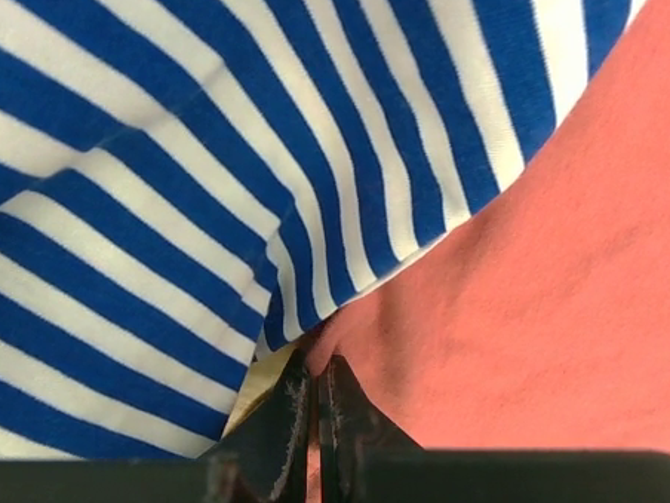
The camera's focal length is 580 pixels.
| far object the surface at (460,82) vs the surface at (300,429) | the surface at (300,429) |
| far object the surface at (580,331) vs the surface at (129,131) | the surface at (580,331) |
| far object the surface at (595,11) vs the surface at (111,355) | the surface at (111,355) |
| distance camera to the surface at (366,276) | 11.5cm |
